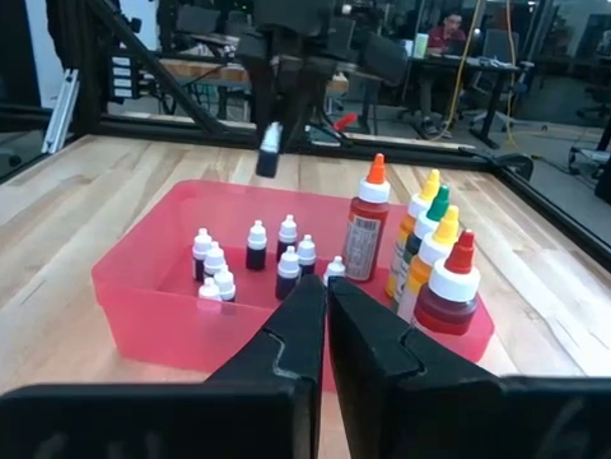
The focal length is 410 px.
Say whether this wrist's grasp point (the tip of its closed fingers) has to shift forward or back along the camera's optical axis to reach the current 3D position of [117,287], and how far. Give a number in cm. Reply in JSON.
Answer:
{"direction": "forward", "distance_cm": 13.5}

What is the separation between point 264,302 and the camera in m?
0.356

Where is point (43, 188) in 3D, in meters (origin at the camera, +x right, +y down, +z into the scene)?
(-0.328, -0.052, 0.511)

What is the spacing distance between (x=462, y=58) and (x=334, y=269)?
135.80 inches

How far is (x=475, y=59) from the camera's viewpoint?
11.161 ft

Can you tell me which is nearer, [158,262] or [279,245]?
[158,262]

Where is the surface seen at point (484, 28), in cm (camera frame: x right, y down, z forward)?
(147.7, -165.6, 346.4)

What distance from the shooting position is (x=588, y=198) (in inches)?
125.33

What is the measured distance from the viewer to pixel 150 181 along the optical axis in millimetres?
565

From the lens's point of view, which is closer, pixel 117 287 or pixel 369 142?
pixel 117 287

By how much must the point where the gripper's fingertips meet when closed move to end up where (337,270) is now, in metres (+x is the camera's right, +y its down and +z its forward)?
(0.020, 0.017, 0.251)

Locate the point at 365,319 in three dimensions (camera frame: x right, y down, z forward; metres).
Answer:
(0.011, 0.017, 0.080)

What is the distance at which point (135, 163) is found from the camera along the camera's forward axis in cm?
62.1

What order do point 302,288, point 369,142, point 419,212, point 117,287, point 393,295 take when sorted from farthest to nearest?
point 369,142 → point 393,295 → point 419,212 → point 117,287 → point 302,288

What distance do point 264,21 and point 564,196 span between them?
11.408 ft

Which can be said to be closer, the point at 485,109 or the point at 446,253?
the point at 446,253

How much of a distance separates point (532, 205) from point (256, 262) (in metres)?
0.464

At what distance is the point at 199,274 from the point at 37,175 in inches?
13.28

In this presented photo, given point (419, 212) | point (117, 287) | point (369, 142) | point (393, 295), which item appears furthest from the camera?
point (369, 142)

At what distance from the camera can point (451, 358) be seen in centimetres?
6.5

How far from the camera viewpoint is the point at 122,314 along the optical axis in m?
0.260

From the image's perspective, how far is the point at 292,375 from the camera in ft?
0.197

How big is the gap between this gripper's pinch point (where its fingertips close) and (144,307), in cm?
18.1

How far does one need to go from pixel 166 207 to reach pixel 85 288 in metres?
0.096

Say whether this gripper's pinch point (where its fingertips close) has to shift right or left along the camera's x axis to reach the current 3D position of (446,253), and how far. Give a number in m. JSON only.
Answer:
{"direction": "right", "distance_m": 0.082}

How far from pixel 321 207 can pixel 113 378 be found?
0.221 meters

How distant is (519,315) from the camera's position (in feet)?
1.253
